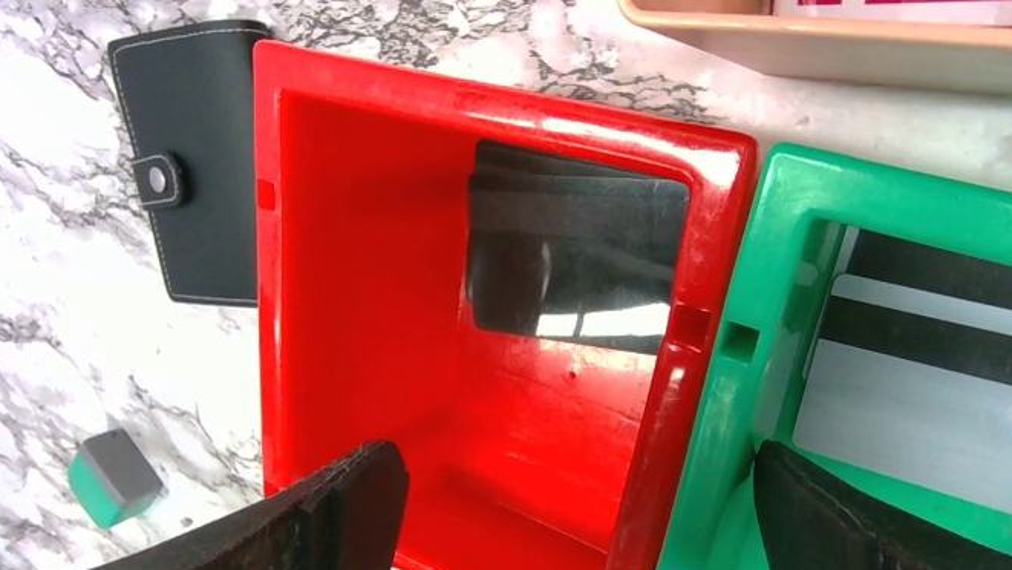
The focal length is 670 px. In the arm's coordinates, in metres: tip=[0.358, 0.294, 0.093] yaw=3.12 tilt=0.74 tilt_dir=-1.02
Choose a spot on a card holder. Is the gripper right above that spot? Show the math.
Card holder: at (182, 68)
Where the gripper would land: (687, 374)
Error right in the image: about -0.191 m
Error up in the image: about 0.103 m
Image right, in the arm's axes = (cos(yaw), sin(yaw)) = (cos(3.12), sin(3.12)) = (-1.000, 0.022)
Image up, in the arm's axes = (-sin(yaw), cos(yaw)) = (-0.022, -1.000)
Move = error right * image right + error up * image up = -0.191 * (-1.000, 0.022) + 0.103 * (-0.022, -1.000) = (0.189, -0.107) m
Goal = tip + move = (0.358, 0.294) + (0.189, -0.107) = (0.547, 0.187) m
Distance to move = sqrt(0.189^2 + (-0.107)^2) = 0.217 m
Lined up (within 0.02 m)? 0.217 >= 0.02, so no
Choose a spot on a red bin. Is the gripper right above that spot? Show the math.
Red bin: at (535, 422)
Where the gripper would land: (687, 374)
Error right in the image: about -0.057 m
Error up in the image: about -0.024 m
Image right, in the arm's axes = (cos(yaw), sin(yaw)) = (cos(3.12), sin(3.12)) = (-1.000, 0.022)
Image up, in the arm's axes = (-sin(yaw), cos(yaw)) = (-0.022, -1.000)
Move = error right * image right + error up * image up = -0.057 * (-1.000, 0.022) + (-0.024) * (-0.022, -1.000) = (0.058, 0.023) m
Goal = tip + move = (0.358, 0.294) + (0.058, 0.023) = (0.416, 0.317) m
Distance to move = sqrt(0.058^2 + 0.023^2) = 0.062 m
Lined up (within 0.02 m)? 0.062 >= 0.02, so no
